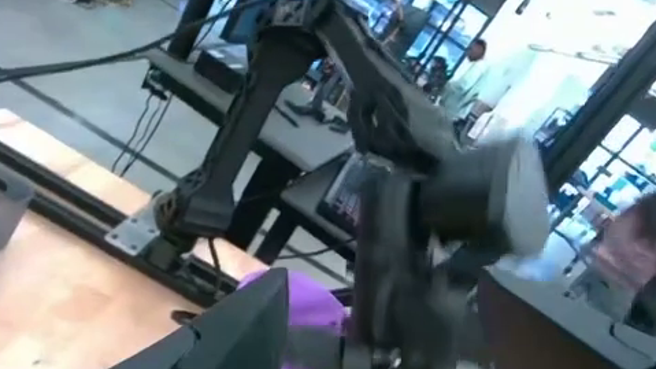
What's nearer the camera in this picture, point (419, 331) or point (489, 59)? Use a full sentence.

Between point (419, 331) and point (489, 59), the one that comes first in depth is point (419, 331).

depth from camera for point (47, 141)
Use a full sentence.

From the lens, point (47, 141) is about 769mm away.

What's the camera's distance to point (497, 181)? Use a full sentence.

Point (497, 181) lies at roughly 254mm from the camera.

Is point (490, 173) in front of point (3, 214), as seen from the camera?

Yes

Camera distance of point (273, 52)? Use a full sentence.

Seen from the camera, point (273, 52) lies at a depth of 522mm.

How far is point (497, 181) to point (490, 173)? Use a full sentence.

The estimated distance from point (490, 173) to point (497, 181) is 8mm.

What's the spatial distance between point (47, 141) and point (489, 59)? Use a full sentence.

Point (47, 141) and point (489, 59) sit about 4890mm from each other.

